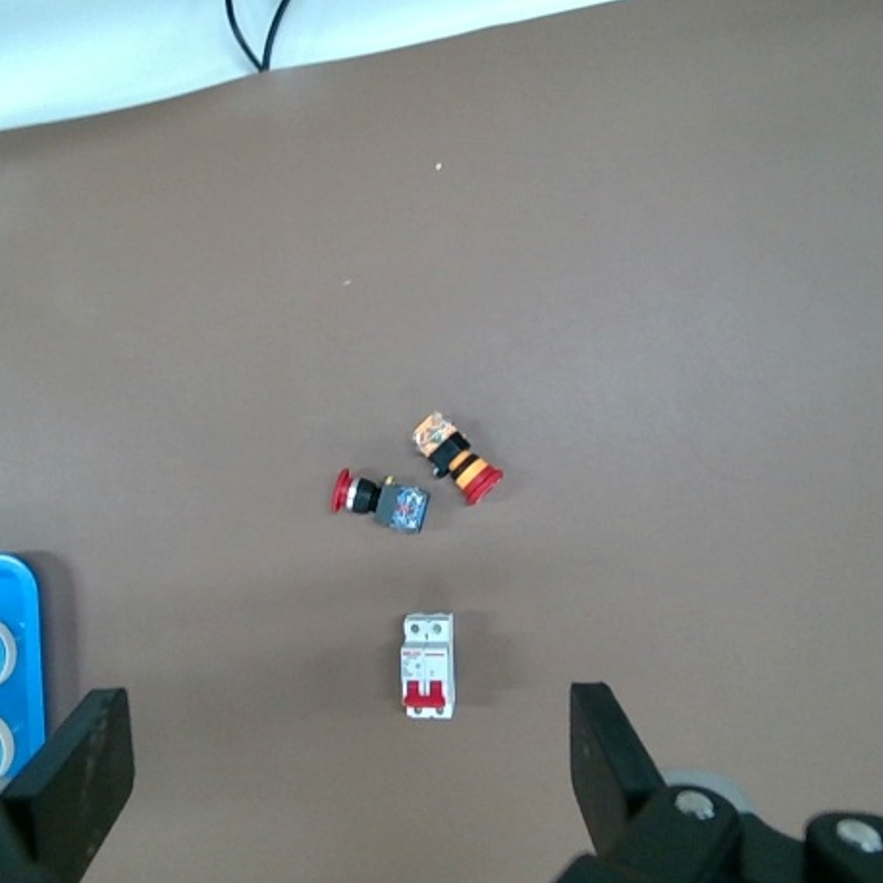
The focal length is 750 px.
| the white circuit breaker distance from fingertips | 42 centimeters. |
